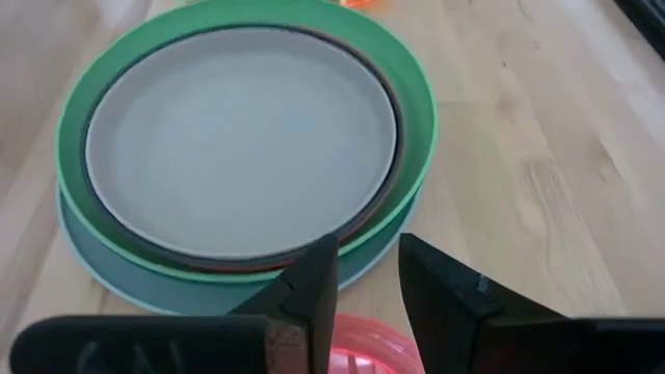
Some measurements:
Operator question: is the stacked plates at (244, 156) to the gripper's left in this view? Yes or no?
yes
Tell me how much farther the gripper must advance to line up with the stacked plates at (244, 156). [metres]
0.118 m
